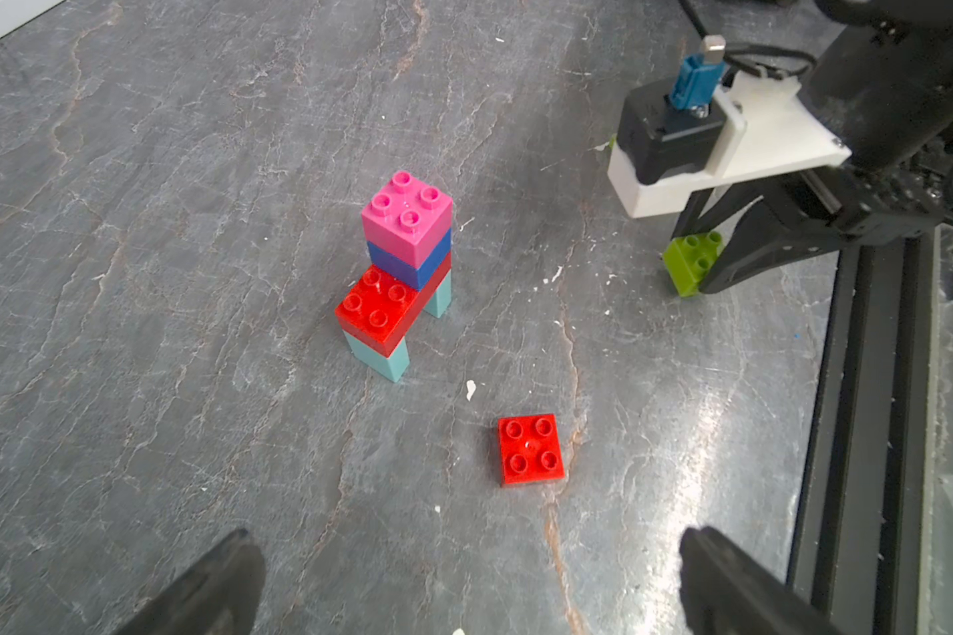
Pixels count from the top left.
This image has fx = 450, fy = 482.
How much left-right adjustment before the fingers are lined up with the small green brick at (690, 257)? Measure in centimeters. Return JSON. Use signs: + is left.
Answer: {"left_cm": -14.1}
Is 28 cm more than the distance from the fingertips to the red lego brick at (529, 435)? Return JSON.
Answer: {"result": true}
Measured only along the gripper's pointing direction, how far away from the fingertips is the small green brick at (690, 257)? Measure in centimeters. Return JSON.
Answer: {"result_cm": 20.4}
